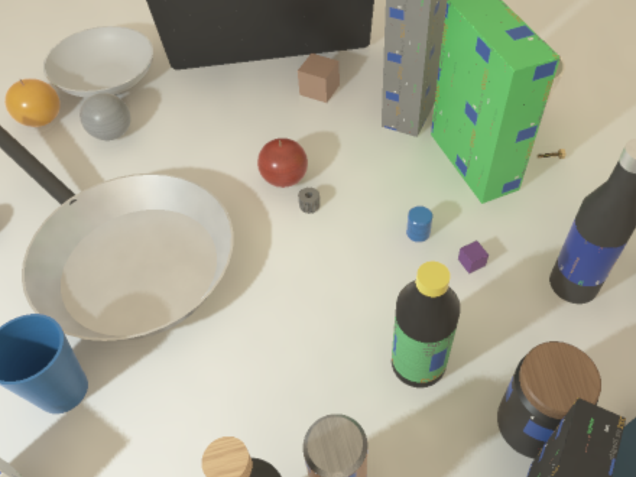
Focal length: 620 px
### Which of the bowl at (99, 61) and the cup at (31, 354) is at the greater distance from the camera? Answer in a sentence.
Ranking the bowl at (99, 61) and the cup at (31, 354) by depth, the farther comes out as the bowl.

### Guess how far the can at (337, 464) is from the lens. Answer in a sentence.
The distance between the lens and the can at (337, 464) is 0.497 meters.

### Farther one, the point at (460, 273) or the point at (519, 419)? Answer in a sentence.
Of the point at (460, 273) and the point at (519, 419), the camera is farther from the point at (460, 273).

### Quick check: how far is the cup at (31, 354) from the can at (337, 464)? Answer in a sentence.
Going straight from the cup at (31, 354) to the can at (337, 464) covers 0.361 meters.

